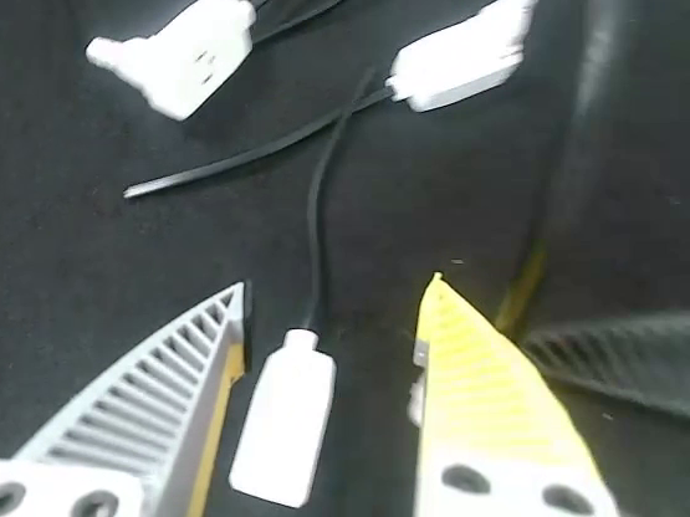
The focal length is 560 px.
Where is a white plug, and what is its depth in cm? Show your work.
Position in the image: (177, 66)
Opposite edges: (167, 25), (199, 105)
Span in the image = √((199 − 167)² + (105 − 25)²) = 86 px
Physical span ≈ 3.4 cm
Depth = focal length × physical span / span in the image = 560 × 3.4 / 86 = 22.1 cm
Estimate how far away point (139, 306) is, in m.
0.220
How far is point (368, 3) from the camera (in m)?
0.287
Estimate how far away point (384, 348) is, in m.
0.223
